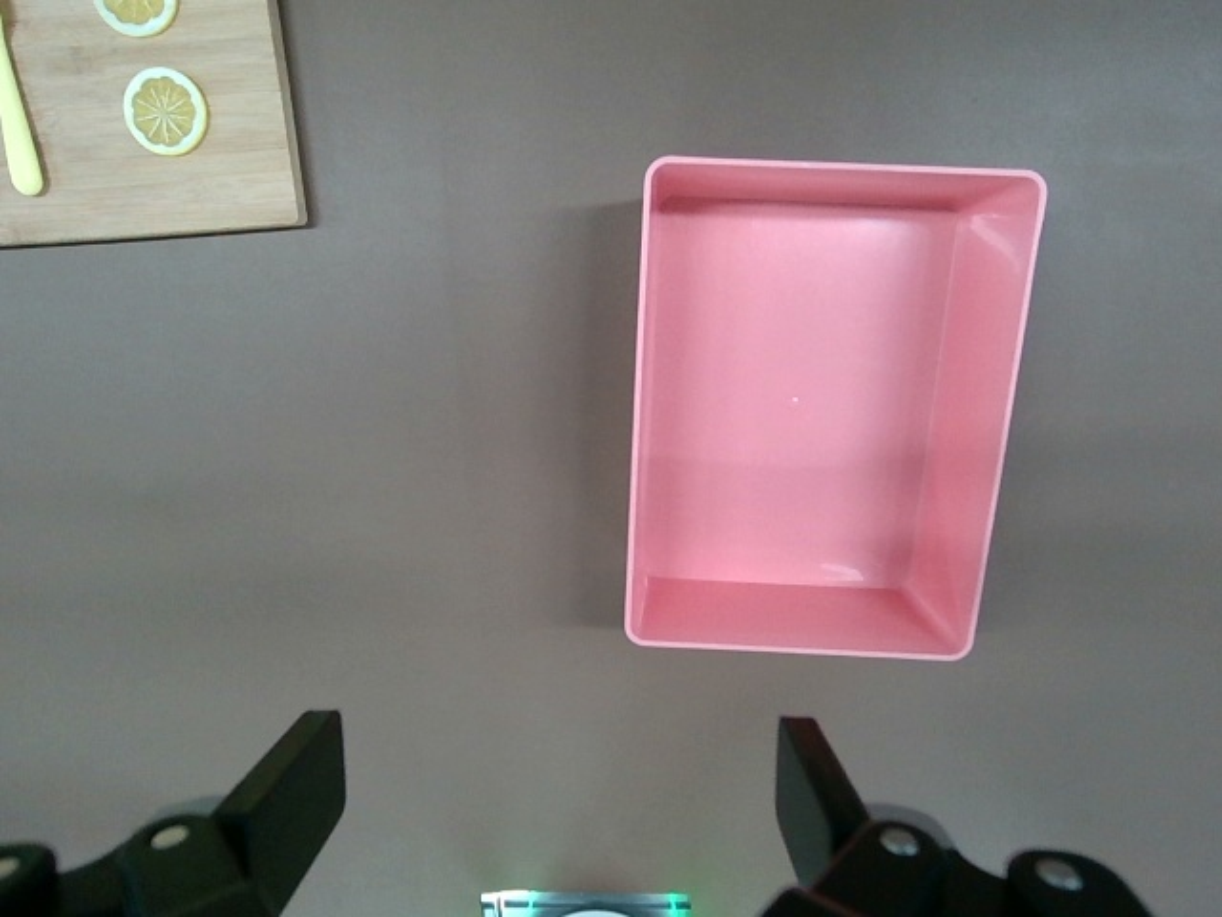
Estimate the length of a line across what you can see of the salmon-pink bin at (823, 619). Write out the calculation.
Physical size ≈ 26.1 cm
Edges: (635, 399), (1011, 417)
Size in pixels = √((1011 − 635)² + (417 − 399)²) = 376 px
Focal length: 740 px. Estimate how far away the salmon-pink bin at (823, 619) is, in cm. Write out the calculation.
Depth = focal length × physical size / size in pixels = 740 × 26.1 / 376 = 51.4 cm
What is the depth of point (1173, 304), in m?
0.543
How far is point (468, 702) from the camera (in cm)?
64.1
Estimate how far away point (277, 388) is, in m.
0.584
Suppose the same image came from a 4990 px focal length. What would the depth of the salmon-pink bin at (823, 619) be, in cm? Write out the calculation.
Depth = focal length × physical size / size in pixels = 4990 × 26.1 / 376 = 346.4 cm
